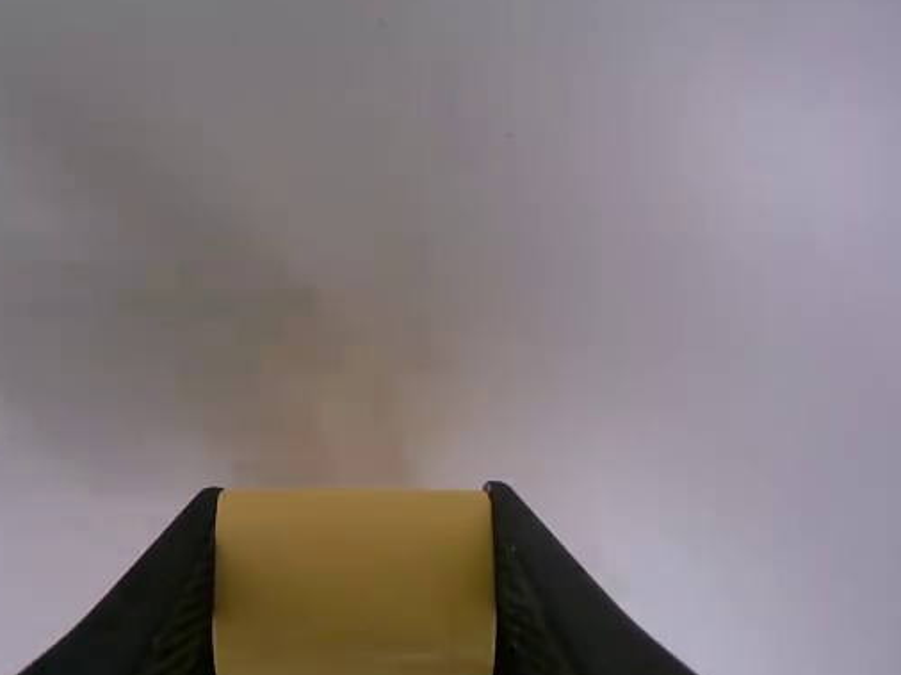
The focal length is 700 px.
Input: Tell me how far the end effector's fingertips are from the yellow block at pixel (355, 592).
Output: Approximately 0.6 inches.
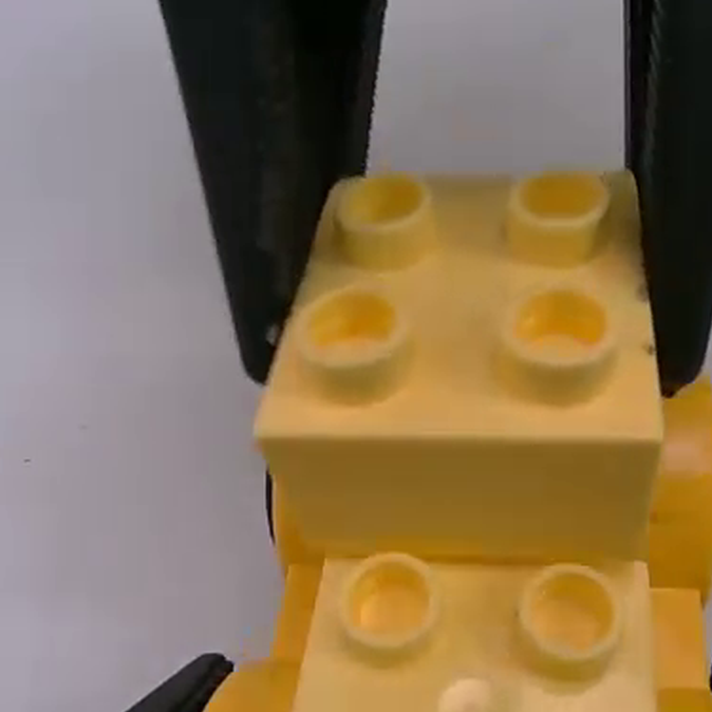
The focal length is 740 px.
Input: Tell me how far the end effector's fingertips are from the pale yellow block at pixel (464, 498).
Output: Approximately 1.5 inches.
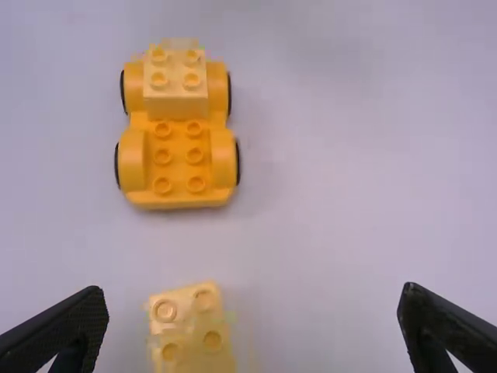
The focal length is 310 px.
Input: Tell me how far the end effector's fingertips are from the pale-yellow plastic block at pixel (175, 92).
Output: Approximately 4.1 inches.
